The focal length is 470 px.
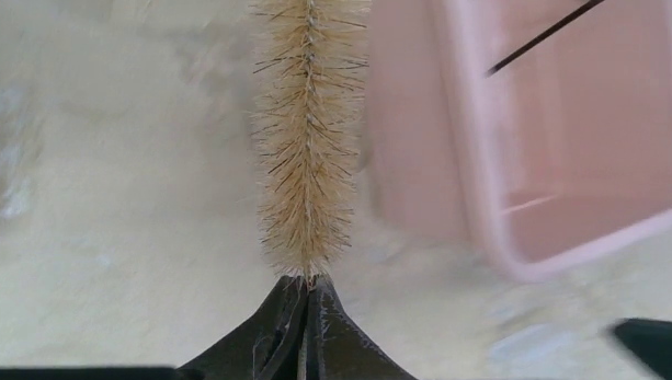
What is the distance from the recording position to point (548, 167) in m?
0.429

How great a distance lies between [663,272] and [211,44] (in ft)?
1.919

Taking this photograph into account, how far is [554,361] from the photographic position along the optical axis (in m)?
0.476

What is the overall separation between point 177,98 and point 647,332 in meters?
0.283

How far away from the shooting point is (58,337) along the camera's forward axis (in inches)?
10.71

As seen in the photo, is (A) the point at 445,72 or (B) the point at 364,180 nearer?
(A) the point at 445,72

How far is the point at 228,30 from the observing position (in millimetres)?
325

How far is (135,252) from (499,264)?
217 millimetres

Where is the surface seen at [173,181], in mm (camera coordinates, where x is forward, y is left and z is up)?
(306, 106, 6)

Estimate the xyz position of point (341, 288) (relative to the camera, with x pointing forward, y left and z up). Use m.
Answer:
(0.363, -0.004, -0.076)

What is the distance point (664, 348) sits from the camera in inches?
7.05

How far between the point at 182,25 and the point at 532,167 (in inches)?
12.77

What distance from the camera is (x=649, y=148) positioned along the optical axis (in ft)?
1.165

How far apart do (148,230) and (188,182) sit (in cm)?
4.0

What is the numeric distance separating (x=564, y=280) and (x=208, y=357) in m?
0.484

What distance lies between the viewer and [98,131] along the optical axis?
0.286 metres

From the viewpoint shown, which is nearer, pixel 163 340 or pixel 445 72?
pixel 445 72

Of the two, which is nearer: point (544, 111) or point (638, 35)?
point (638, 35)

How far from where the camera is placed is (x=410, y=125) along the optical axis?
30.0 cm

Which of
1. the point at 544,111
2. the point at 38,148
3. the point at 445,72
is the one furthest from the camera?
the point at 544,111

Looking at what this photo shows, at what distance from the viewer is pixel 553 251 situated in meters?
0.274

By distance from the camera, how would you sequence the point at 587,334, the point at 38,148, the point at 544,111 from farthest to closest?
1. the point at 587,334
2. the point at 544,111
3. the point at 38,148

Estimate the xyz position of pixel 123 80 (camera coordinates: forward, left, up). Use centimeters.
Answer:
(29.3, 13.3, 6.8)
